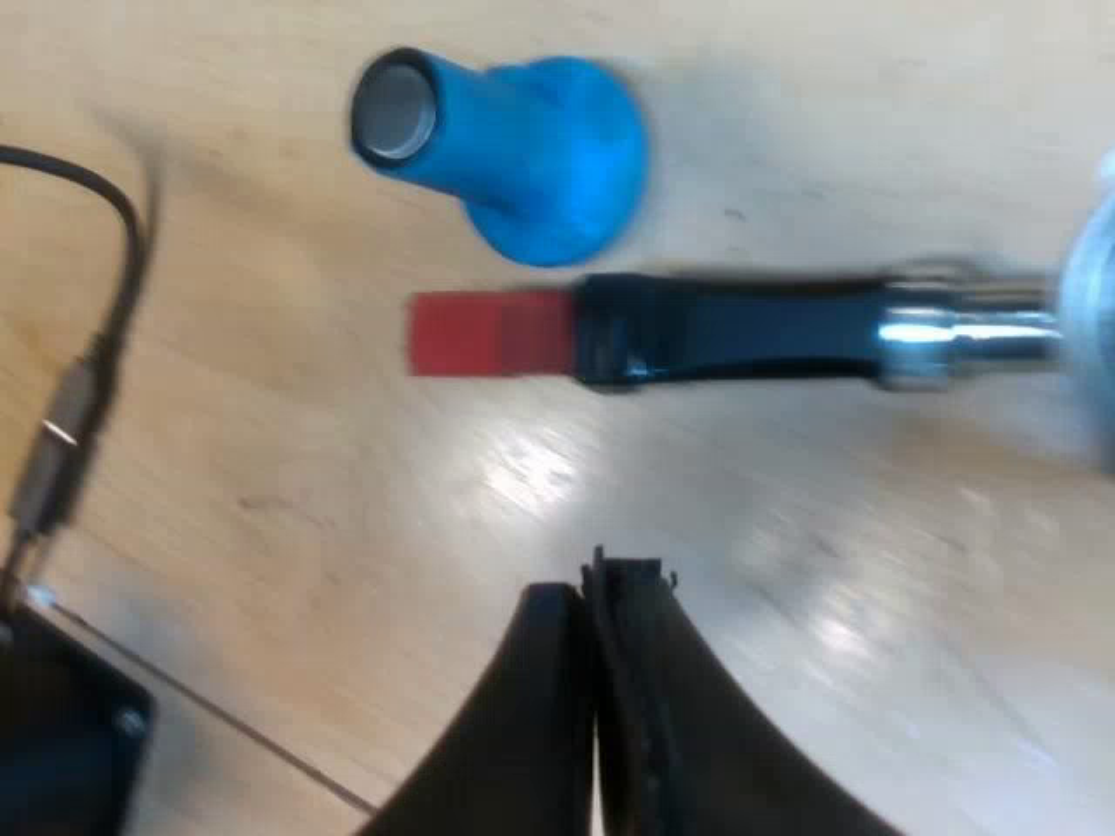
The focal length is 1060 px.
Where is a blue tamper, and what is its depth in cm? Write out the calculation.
Pixel: (516, 157)
Opposite edges: (493, 247), (503, 64)
Size in the image = sqrt((503 - 493)^2 + (247 - 64)^2) = 183 px
True size: about 4.3 cm
Distance = focal length * true size / size in the image = 1060 * 4.3 / 183 = 24.9 cm
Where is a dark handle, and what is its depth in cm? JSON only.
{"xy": [732, 328], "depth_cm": 23.7}
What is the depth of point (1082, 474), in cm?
21.9
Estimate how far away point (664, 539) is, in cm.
26.4
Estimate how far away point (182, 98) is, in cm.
34.0
